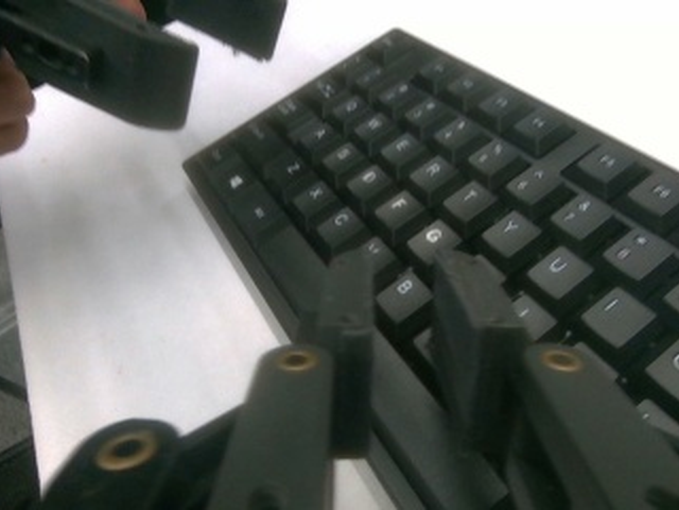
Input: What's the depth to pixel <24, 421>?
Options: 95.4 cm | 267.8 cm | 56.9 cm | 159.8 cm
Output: 95.4 cm
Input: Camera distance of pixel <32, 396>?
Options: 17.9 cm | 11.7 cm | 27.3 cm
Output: 17.9 cm
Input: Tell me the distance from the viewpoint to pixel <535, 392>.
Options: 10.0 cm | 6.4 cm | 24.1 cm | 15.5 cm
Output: 6.4 cm
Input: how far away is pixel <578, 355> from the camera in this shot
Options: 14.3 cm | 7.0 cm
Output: 7.0 cm
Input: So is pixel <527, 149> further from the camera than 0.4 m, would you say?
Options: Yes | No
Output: No
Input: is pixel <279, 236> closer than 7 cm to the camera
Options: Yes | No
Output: No
